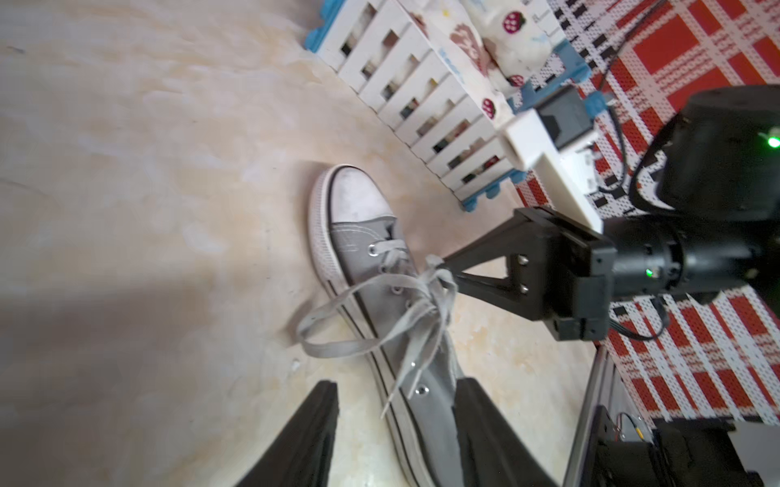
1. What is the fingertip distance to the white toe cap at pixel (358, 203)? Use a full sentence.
Distance from the claw tips to the white toe cap at pixel (358, 203) is estimated at 14.1 cm.
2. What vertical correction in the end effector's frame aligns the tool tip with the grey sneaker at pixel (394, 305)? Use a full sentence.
For the arm to point straight at the grey sneaker at pixel (394, 305), its up/down shift in the end effector's frame is 3.7 cm down.
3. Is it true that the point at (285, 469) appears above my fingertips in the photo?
No.
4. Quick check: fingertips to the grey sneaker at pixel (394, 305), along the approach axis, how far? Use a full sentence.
Measured along the approach axis, the fingertips are short of the grey sneaker at pixel (394, 305) by 9.0 cm.
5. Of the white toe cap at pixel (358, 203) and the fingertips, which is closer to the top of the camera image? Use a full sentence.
The white toe cap at pixel (358, 203) is nearer the top of the camera image than the fingertips.
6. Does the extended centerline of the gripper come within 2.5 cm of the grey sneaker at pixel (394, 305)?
no
